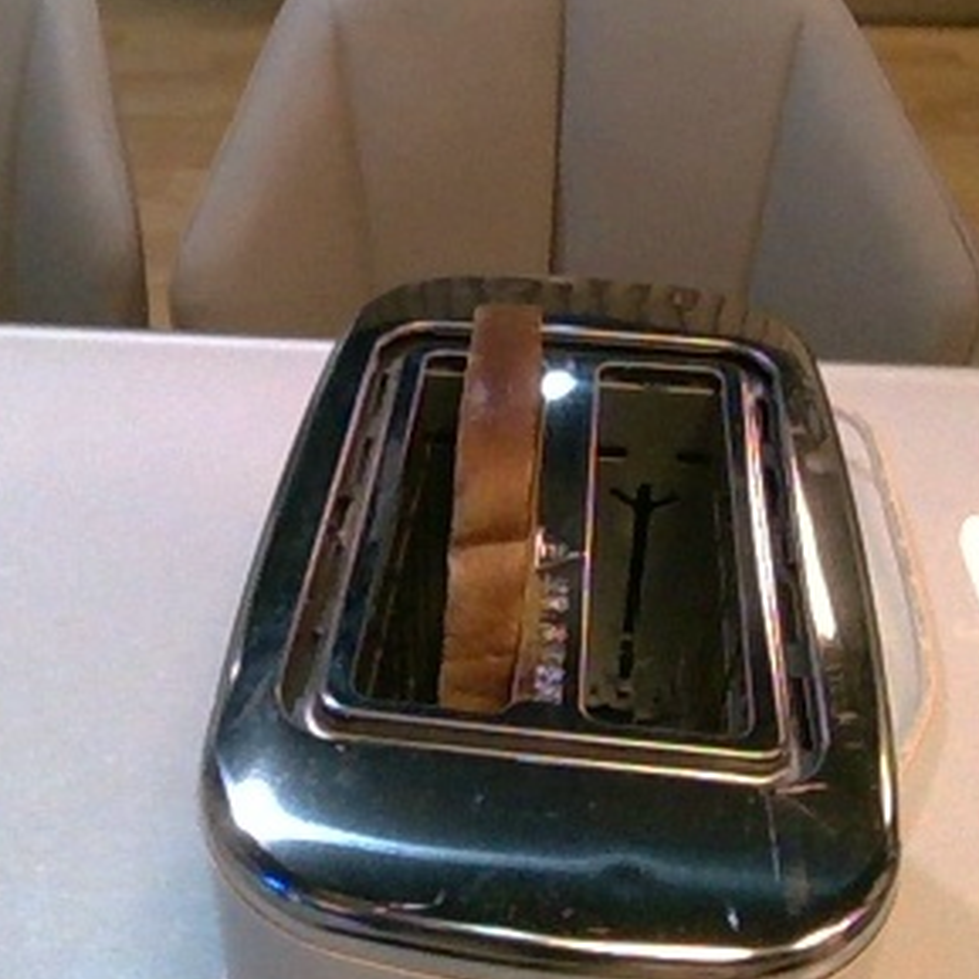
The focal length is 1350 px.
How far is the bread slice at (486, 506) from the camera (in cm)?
31.7
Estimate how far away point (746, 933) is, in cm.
25.5
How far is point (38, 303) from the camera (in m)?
0.931
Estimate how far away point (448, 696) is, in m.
0.322
